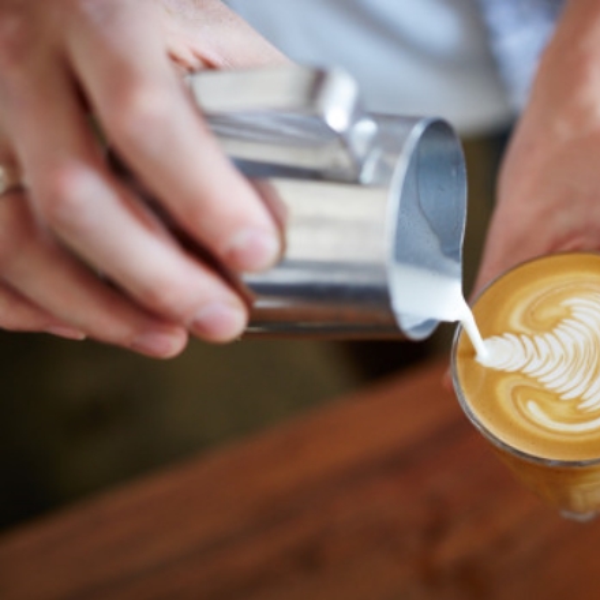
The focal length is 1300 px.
Query: Camera distance of the point at (33, 34)?
A. 40 centimetres
B. 22 centimetres
Result: A
Query: Which one is closer up, the glass cup or the milk pitcher handle?
A. the glass cup
B. the milk pitcher handle
Result: B
Query: what depth is the glass rim at
A. 70 centimetres
B. 47 centimetres
Result: B
Query: From where this photo was taken, how far away is the stainless steel milk pitcher?
A. 39 centimetres
B. 25 centimetres
Result: A
Query: How far is the glass cup located at (536, 394) from the point at (146, 276)?
A. 8 centimetres
B. 4 centimetres
C. 18 centimetres
Result: C
Query: What distance is there between the stainless steel milk pitcher located at (341, 199) and the milk pitcher handle located at (288, 119)?
A. 5 centimetres
B. 3 centimetres
Result: B
Query: Please report the distance between the lens and the point at (329, 96).
A. 71 centimetres
B. 135 centimetres
C. 37 centimetres
D. 19 centimetres
Result: C
Query: Estimate how far from the lens the point at (146, 276) is.
A. 22 centimetres
B. 7 centimetres
C. 39 centimetres
D. 12 centimetres
Result: C
